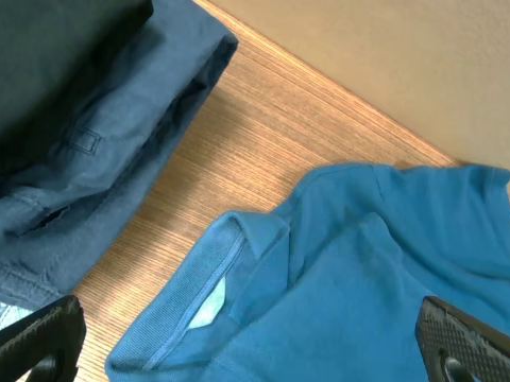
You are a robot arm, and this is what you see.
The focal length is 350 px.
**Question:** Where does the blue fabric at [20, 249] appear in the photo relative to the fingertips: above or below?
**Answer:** above

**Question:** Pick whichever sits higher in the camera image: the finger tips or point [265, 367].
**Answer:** the finger tips

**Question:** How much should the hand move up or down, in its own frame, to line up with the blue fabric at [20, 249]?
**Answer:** down: 50 mm

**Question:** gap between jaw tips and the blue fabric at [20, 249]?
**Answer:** 177 mm

